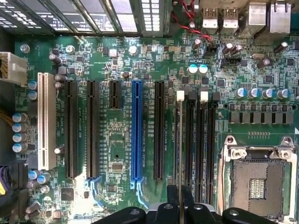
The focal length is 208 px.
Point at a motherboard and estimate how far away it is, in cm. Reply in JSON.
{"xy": [121, 158], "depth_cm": 19.7}
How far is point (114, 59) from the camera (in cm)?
19.4
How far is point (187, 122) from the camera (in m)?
0.194
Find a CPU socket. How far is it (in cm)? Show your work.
Pixel: (257, 184)
Opposite edges: (218, 180), (296, 182)
Span in the image = sqrt((296 - 218)^2 + (182 - 180)^2) = 78 px
Real span: about 7.6 cm
Depth = focal length * real span / span in the image = 208 * 7.6 / 78 = 20.3 cm
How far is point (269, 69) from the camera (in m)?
0.196
